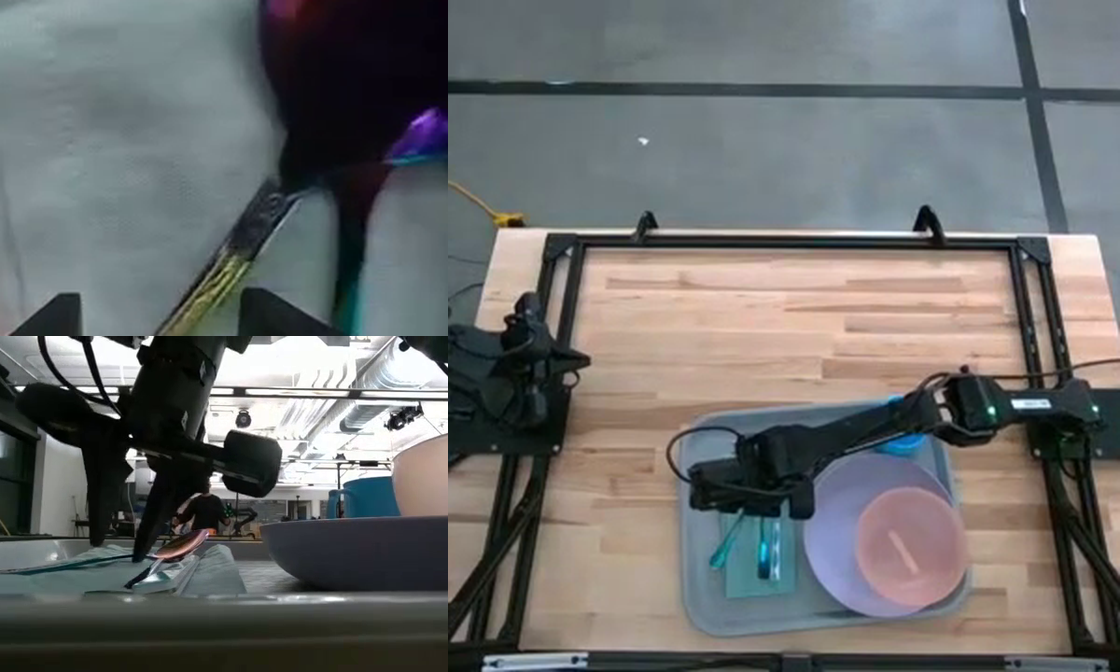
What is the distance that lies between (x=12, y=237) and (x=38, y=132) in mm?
24

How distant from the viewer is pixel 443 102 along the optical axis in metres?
0.09

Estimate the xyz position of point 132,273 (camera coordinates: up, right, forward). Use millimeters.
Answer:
(-20, -18, 117)

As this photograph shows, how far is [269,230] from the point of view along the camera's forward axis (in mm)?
111

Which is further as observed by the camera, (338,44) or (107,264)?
(107,264)

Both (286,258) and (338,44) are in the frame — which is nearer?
(338,44)

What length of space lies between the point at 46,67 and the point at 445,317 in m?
0.08

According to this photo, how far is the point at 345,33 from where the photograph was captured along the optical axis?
92 mm

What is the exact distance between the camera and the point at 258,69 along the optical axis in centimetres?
10.3

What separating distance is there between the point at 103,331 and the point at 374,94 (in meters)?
0.07

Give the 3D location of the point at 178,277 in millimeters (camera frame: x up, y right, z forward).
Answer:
(-21, -9, 116)

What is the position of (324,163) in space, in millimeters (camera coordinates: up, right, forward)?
(1, 15, 102)

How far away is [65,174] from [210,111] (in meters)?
0.03

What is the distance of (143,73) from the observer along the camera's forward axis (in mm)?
99

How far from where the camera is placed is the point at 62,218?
113mm

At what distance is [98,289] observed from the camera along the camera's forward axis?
0.389ft

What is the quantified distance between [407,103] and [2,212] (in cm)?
7.2

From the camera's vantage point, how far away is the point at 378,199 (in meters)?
0.11

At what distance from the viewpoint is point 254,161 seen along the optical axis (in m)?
0.11

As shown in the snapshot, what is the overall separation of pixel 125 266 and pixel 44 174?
2.3cm
